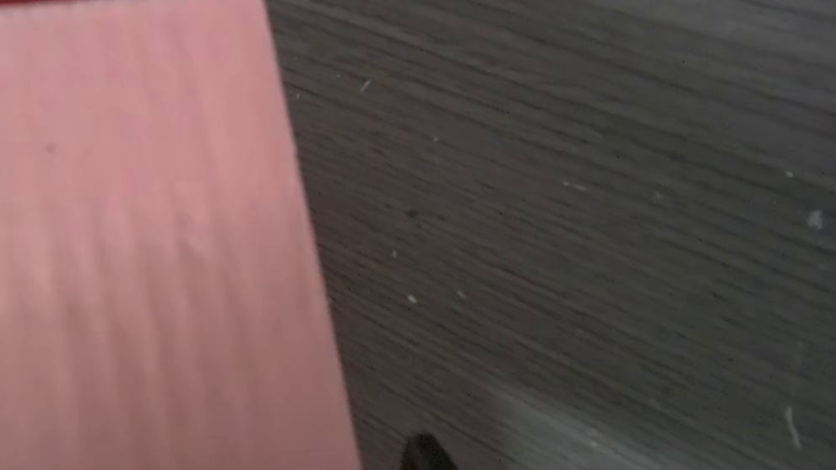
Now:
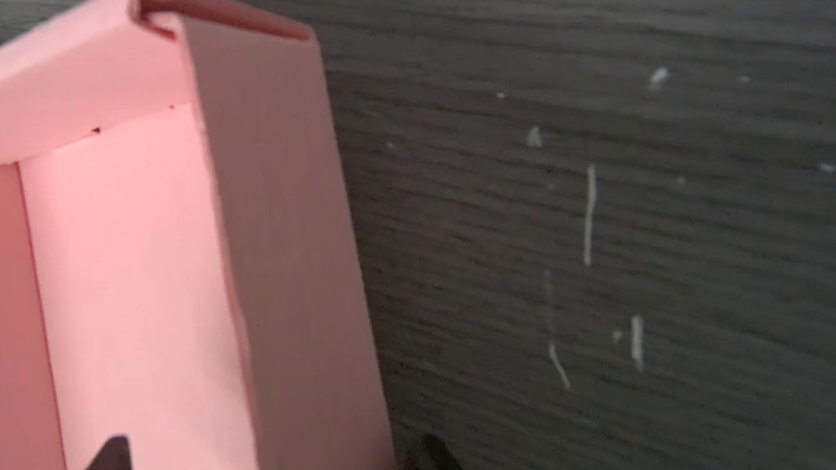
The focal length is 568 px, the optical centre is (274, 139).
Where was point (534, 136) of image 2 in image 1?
[815, 218]
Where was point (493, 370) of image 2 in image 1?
[722, 419]
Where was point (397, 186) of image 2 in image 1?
[655, 234]
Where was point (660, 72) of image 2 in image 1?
out of view
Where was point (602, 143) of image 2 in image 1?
out of view
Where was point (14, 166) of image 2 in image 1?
hidden
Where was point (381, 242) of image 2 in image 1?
[627, 282]
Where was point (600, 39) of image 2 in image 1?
out of view
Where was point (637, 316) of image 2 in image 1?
out of view
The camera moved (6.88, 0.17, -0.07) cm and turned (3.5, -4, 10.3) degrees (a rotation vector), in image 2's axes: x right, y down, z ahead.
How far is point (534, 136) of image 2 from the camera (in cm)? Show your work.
In image 1: (815, 218)
Lens distortion: small
Without the rotation = (815, 218) rotated by (-3.5, 4, -10.3) degrees = (909, 151)
Parallax in x = 909 - 534 = 375 px
Pixels from centre = 909 - 274 = 635 px
Depth = (focal length * move right - pixels from centre * move ahead) / parallax = (568 * 6.88 - 635 * (-0.07)) / 375 = (3907.84 - (-44.45)) / 375 = 3952.29 / 375 = 10.5 cm
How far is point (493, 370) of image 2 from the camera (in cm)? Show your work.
In image 1: (722, 419)
Lens distortion: small, but non-square pixels can throw off triangulation
Depth ~ 10.9 cm
